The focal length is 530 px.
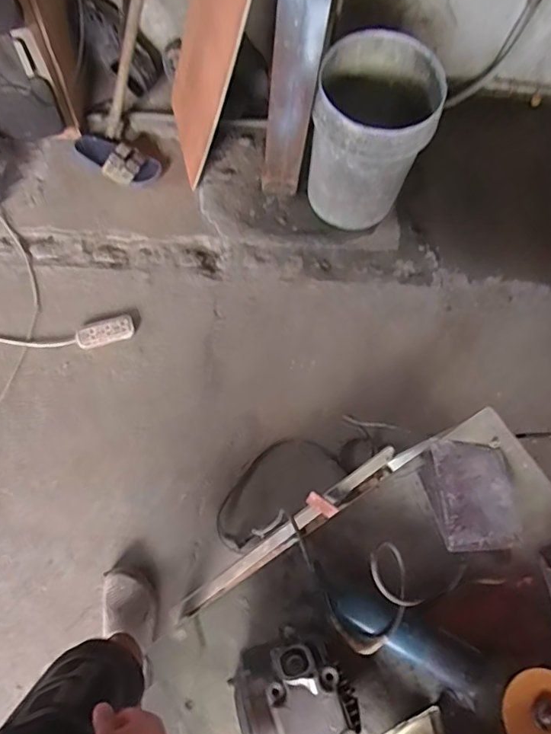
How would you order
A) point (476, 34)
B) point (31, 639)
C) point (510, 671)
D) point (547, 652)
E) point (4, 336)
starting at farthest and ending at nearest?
1. point (476, 34)
2. point (4, 336)
3. point (31, 639)
4. point (547, 652)
5. point (510, 671)

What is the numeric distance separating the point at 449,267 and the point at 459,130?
459 mm

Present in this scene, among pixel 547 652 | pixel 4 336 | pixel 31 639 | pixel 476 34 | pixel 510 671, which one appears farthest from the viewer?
pixel 476 34

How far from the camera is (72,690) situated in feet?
2.014

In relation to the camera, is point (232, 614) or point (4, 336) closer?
point (232, 614)

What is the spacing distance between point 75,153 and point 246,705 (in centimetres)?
142.1

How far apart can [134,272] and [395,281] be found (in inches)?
27.51

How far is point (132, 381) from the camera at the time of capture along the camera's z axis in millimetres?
1303

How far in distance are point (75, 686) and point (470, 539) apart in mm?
517

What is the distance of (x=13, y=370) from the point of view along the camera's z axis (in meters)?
1.277

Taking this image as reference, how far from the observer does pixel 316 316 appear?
1.396 meters

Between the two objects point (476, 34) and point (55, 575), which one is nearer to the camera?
point (55, 575)

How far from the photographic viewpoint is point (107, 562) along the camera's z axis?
1.191m

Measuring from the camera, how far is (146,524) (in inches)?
48.14

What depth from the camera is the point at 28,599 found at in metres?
1.160

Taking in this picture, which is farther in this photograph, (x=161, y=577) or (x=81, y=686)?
(x=161, y=577)

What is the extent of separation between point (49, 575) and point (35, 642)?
14.2 centimetres

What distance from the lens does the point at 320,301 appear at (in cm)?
140.9

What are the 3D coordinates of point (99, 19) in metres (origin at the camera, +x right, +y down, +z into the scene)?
(-0.445, -0.878, 1.336)

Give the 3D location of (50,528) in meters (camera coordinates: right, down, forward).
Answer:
(-0.513, 0.368, 1.191)

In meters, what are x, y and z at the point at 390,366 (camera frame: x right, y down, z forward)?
(0.292, -0.001, 1.348)

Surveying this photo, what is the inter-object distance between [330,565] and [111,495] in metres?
0.715

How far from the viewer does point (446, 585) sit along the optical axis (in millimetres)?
647
